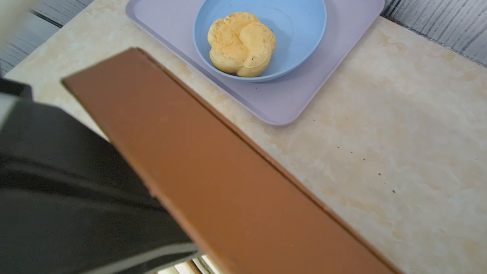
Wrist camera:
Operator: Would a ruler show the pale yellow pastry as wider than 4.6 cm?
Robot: Yes
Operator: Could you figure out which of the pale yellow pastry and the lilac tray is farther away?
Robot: The lilac tray
